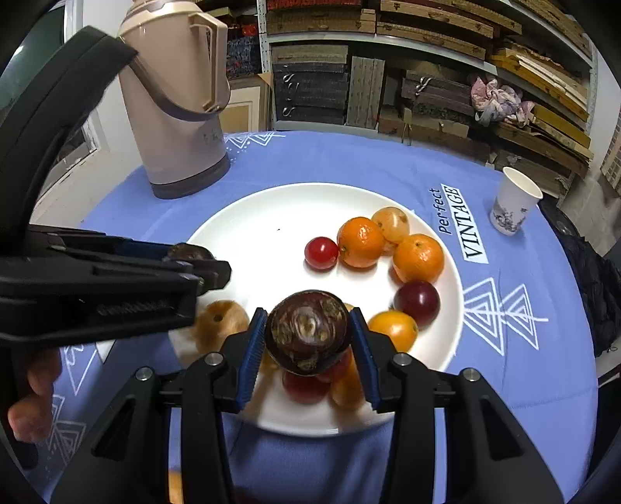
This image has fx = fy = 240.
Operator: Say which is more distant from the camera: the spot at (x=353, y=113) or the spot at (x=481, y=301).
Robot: The spot at (x=353, y=113)
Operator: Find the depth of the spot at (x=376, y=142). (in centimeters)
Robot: Approximately 44.4 cm
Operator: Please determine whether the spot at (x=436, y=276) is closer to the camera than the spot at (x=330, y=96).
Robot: Yes
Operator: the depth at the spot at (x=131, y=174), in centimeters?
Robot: Approximately 42.1 cm
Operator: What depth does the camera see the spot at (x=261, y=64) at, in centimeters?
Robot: Approximately 97.2 cm
